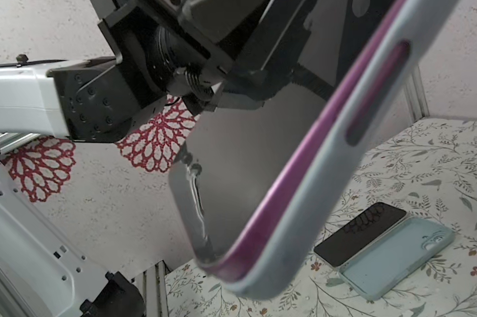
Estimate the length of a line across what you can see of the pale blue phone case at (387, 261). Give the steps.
Physical size ≈ 15.4 cm
Opposite edges: (354, 287), (438, 223)
Size in pixels = √((438 - 354)² + (287 - 223)²) = 106 px
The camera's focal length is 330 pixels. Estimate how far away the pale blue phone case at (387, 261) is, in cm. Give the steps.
Depth = focal length · physical size / size in pixels = 330 · 15.4 / 106 = 47.9 cm
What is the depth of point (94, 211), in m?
0.710
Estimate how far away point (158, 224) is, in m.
0.753
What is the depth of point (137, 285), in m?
0.718
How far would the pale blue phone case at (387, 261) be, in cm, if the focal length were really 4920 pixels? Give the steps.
Depth = focal length · physical size / size in pixels = 4920 · 15.4 / 106 = 714.8 cm
